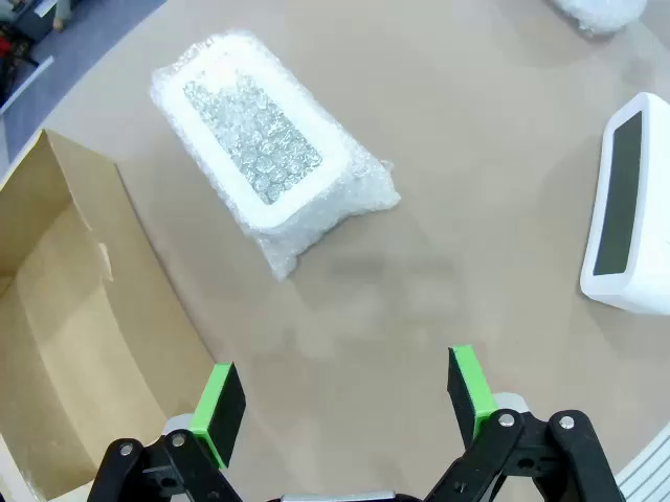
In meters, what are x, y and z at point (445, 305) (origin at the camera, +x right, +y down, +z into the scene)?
(0.069, 0.032, 0.239)

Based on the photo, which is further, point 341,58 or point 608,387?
point 341,58

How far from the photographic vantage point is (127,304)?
8.14 inches

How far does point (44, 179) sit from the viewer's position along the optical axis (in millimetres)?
238

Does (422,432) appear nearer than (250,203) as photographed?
No

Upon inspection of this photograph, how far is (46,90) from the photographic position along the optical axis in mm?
1581

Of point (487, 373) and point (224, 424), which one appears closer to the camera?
point (224, 424)

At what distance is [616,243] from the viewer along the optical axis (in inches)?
7.26

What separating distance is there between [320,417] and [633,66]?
0.39 metres

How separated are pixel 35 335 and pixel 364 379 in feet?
1.06

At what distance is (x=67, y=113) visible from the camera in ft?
1.03

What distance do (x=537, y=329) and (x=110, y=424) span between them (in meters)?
0.35

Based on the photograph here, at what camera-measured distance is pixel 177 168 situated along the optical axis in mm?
281

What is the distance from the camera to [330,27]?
0.27 m

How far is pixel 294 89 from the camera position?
0.695ft

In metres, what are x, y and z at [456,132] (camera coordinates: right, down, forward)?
(0.083, -0.088, 0.249)

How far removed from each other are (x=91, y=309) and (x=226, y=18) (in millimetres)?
288

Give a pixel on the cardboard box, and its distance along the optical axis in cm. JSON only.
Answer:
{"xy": [63, 315], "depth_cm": 28.5}
